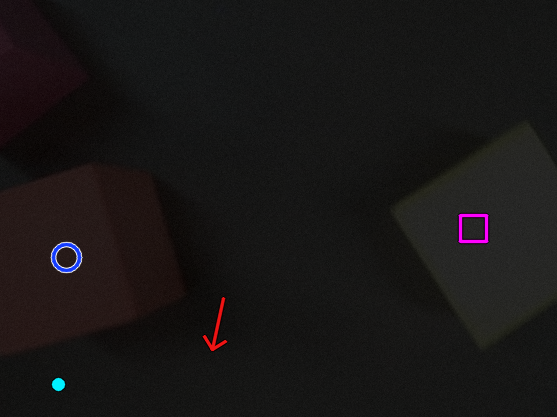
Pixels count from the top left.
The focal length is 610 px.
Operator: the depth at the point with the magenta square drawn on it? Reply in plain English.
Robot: Somewhere near 21.7 centimetres.
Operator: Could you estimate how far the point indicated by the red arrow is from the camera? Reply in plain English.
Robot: Roughly 29.7 centimetres from the viewpoint.
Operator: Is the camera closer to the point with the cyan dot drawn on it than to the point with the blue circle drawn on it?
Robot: no
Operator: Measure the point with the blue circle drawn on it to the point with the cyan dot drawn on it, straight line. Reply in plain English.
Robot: It's about 9.8 centimetres.
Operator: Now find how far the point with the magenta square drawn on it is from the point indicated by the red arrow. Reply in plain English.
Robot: Just about 14.5 centimetres.
